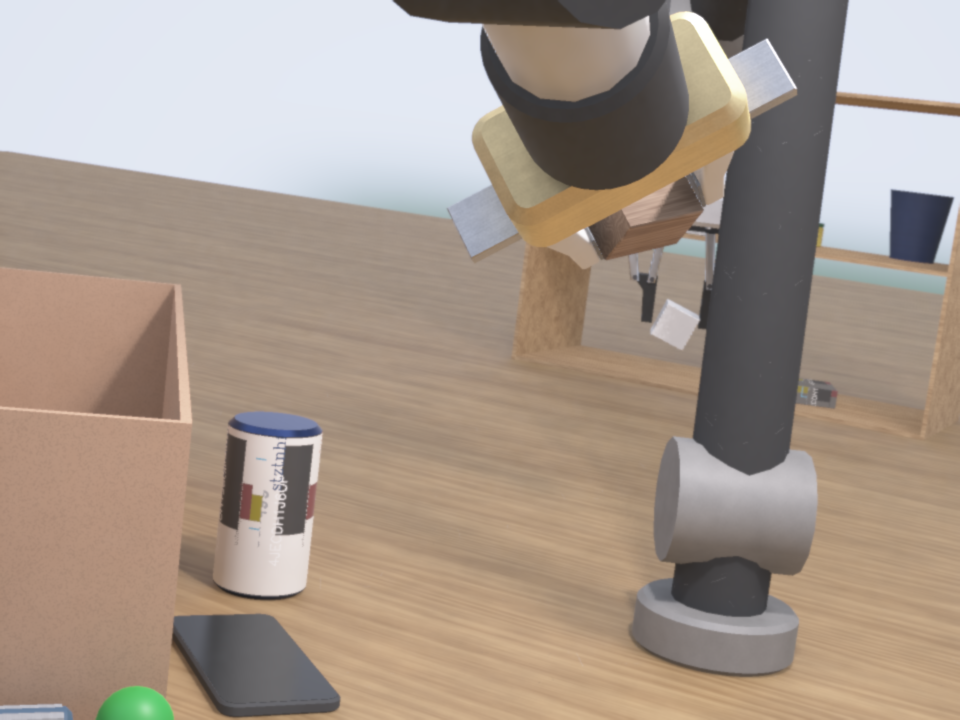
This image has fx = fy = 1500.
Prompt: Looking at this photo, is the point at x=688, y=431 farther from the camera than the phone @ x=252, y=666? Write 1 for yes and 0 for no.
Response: 1

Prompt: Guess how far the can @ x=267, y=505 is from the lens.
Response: 1030 millimeters

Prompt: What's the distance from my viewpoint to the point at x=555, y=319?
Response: 2443 millimeters

